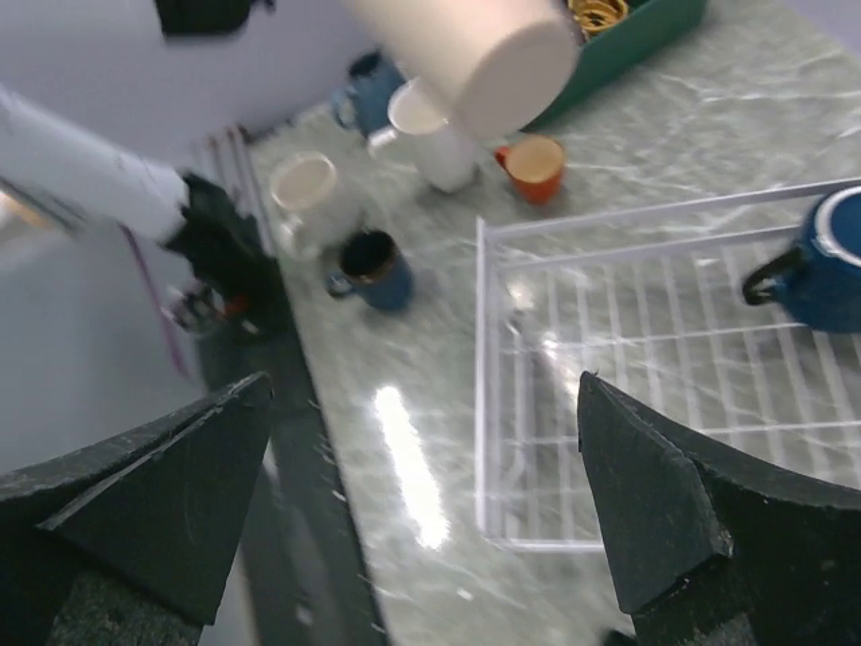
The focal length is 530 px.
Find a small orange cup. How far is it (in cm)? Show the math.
Pixel: (533, 162)
Endpoints: (520, 141), (556, 191)
Apparent size = sqrt((556 - 520)^2 + (191 - 141)^2) = 62 px
Physical size: about 6.8 cm
Depth = focal length * physical size / apparent size = 530 * 6.8 / 62 = 58.1 cm
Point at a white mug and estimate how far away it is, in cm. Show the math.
Pixel: (320, 205)
Endpoints: (285, 163), (333, 244)
Apparent size = sqrt((333 - 285)^2 + (244 - 163)^2) = 94 px
Physical size: about 10.9 cm
Depth = focal length * physical size / apparent size = 530 * 10.9 / 94 = 61.5 cm
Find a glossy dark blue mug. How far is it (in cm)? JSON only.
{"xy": [374, 77], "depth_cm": 65.8}
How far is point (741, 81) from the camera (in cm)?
60.8
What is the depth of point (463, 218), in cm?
62.7
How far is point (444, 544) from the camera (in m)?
0.471
